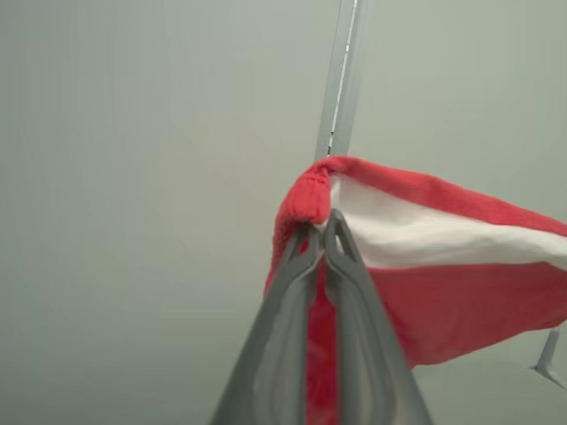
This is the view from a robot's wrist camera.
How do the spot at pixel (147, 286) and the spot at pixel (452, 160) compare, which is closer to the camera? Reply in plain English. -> The spot at pixel (147, 286) is closest.
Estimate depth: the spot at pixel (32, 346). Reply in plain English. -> The spot at pixel (32, 346) sits about 50.9cm away.
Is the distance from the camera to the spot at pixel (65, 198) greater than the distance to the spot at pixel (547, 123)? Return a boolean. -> False
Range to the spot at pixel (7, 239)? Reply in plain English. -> 45.4cm, roughly.
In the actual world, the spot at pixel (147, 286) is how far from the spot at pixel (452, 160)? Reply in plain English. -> About 75.4cm.
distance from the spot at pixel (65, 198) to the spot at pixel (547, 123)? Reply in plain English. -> Somewhere around 118.5cm.
